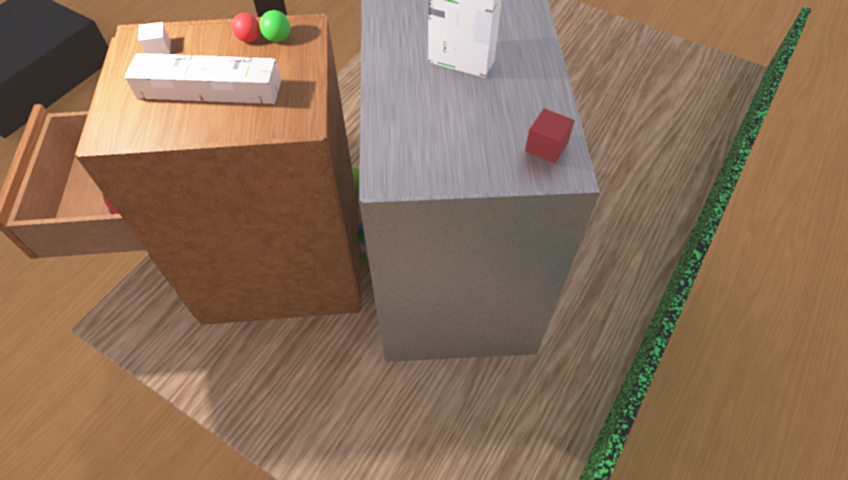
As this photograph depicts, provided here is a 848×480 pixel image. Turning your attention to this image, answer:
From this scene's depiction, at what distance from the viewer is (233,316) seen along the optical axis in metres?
1.154

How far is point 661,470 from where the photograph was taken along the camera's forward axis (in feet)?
6.228

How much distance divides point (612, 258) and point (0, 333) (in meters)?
2.171

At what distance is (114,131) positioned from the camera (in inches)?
30.81

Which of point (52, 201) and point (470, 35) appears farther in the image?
point (52, 201)

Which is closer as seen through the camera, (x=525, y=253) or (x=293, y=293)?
(x=525, y=253)

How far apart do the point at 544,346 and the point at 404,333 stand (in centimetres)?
29.3

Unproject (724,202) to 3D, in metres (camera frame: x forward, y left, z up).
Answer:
(1.111, -0.561, 0.070)

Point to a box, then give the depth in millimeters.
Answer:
(204, 78), 781 millimeters

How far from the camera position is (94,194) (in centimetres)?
103.0

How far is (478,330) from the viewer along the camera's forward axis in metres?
1.031

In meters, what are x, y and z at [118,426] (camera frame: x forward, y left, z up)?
(1.985, 1.018, -0.622)

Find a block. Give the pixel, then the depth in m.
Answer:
[154, 39], 0.840 m

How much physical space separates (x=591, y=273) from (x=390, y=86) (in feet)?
2.078

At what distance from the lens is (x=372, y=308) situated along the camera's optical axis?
119.0 centimetres

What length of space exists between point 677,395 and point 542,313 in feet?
4.286

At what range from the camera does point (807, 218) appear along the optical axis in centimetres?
243.7

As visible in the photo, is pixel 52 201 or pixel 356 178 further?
pixel 356 178

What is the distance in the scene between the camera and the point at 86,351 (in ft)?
6.998
